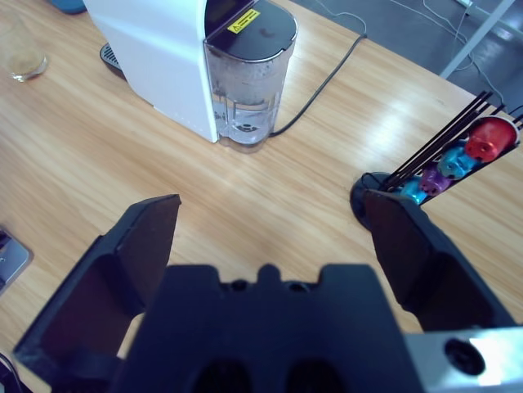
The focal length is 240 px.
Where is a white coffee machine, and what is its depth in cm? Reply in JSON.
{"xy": [207, 61], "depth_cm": 26.1}
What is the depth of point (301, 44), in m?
0.506
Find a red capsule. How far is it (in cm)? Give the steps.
Position in the image: (493, 134)
Edge pixels: (477, 123), (501, 152)
Size in pixels = sqrt((501 - 477)^2 + (152 - 123)^2) = 38 px
True size: about 3.1 cm
Depth = focal length * true size / size in pixels = 240 * 3.1 / 38 = 19.6 cm
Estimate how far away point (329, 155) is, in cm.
41.2
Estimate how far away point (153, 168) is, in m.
0.368
